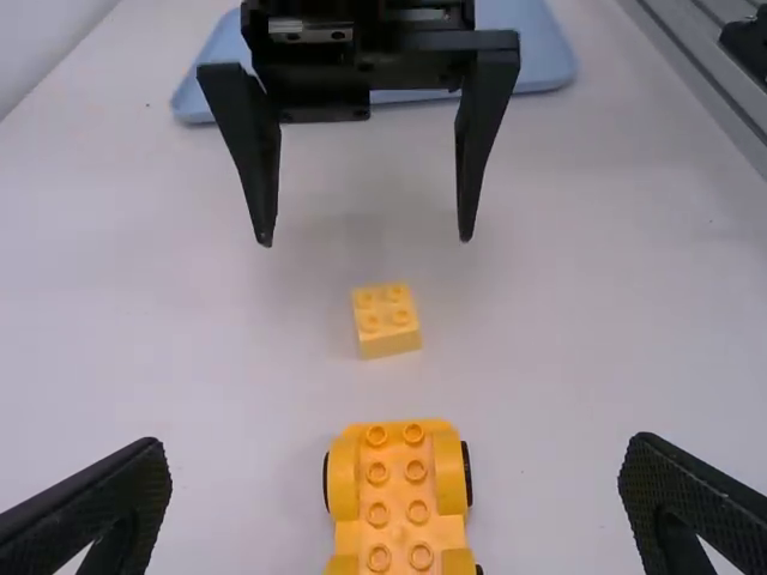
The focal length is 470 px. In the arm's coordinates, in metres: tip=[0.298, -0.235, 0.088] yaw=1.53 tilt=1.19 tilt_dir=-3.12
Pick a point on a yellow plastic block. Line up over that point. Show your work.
Yellow plastic block: at (385, 308)
Spot straight below the gripper: (440, 568)
Offset right in the picture ≈ -0.022 m
Offset up in the picture ≈ 0.126 m
Picture right, in the arm's axes = (cos(yaw), sin(yaw)) = (cos(1.53), sin(1.53)) = (0.041, 0.999)
Picture up, in the arm's axes = (-sin(yaw), cos(yaw)) = (-0.999, 0.041)
Move = offset right * picture right + offset up * picture up = -0.022 * (0.041, 0.999) + 0.126 * (-0.999, 0.041) = (-0.127, -0.017) m
New position = tip + move = (0.298, -0.235) + (-0.127, -0.017) = (0.171, -0.252) m
Length of the move = sqrt((-0.127)^2 + (-0.017)^2) = 0.128 m
Lined up before moving (within 0.02 m)? 0.128 >= 0.02, so no
